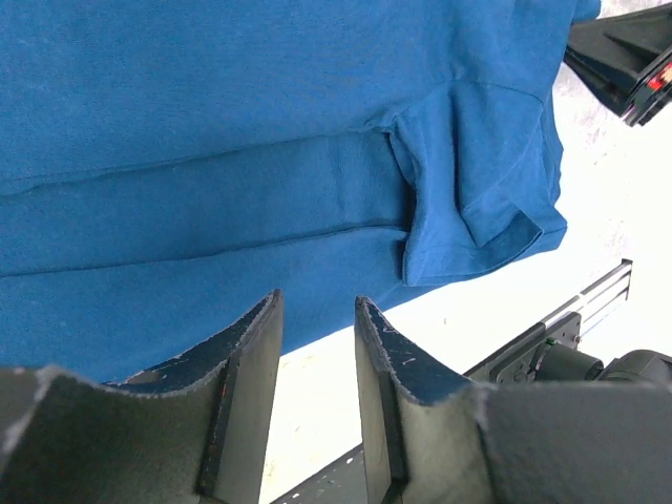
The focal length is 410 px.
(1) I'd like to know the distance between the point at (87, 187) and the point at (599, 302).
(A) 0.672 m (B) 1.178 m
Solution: A
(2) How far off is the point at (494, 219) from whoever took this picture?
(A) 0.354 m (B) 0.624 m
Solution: A
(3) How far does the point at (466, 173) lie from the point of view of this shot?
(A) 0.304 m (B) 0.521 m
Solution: A
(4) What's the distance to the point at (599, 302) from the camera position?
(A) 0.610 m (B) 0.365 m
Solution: A
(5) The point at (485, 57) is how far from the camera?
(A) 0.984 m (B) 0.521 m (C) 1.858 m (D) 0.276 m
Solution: D
